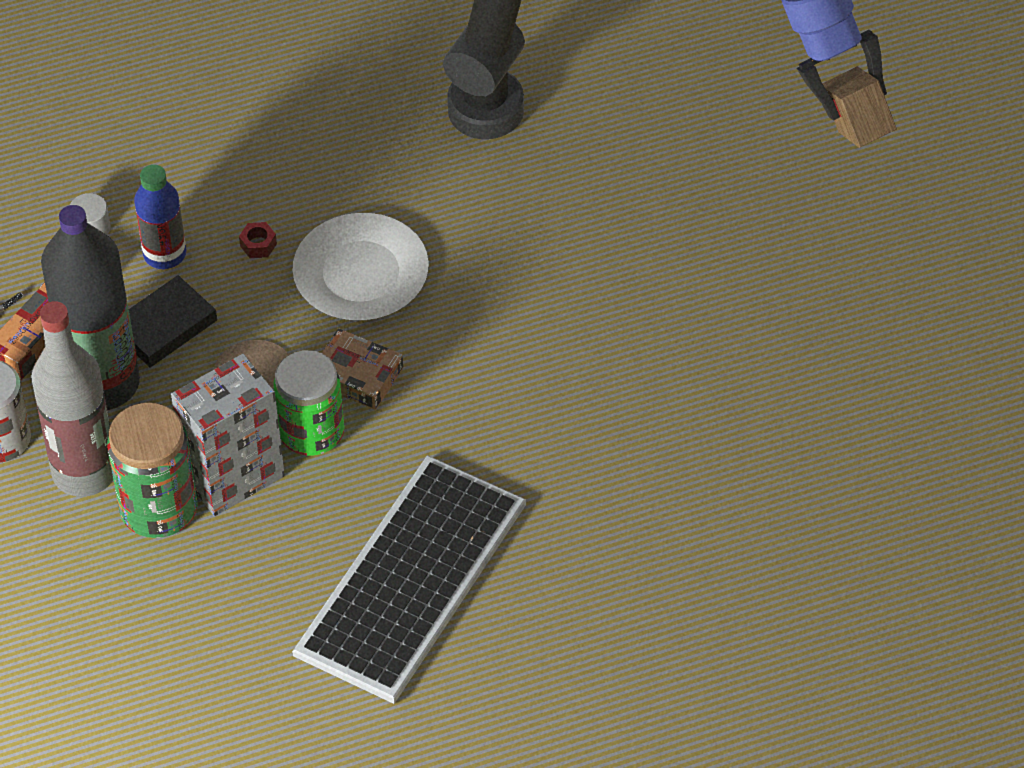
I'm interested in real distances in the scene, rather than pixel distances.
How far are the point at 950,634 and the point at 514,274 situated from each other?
2.314ft

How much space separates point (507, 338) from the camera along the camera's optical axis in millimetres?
4410

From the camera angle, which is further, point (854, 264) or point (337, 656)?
point (854, 264)

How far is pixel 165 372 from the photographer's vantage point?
439.0 centimetres

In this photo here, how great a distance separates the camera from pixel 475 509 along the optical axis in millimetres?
4248

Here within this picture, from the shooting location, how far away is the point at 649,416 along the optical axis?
14.240ft

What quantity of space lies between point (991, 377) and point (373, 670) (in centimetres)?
81.9

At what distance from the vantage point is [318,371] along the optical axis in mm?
4247

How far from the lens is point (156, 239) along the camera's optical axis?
174.54 inches

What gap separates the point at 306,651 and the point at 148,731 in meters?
0.195

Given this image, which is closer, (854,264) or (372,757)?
(372,757)

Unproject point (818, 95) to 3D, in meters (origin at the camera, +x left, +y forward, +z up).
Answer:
(-0.346, 4.222, 0.326)

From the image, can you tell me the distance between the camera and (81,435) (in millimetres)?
4193

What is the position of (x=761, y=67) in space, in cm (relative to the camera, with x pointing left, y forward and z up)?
(-31.0, 465.0, 39.4)

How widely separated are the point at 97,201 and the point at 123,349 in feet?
0.897

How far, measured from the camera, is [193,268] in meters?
4.480
